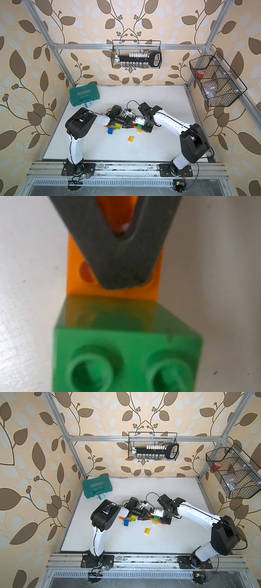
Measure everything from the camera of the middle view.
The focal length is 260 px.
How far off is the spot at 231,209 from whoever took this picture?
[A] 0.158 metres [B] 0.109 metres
A
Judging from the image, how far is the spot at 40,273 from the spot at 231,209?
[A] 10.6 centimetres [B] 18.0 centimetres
A
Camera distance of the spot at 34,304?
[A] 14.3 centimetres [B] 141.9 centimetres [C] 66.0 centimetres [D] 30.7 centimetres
A
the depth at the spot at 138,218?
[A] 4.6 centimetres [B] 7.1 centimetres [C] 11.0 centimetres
B
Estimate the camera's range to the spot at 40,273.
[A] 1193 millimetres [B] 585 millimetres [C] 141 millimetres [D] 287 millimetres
C
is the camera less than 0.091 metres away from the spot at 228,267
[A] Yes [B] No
B
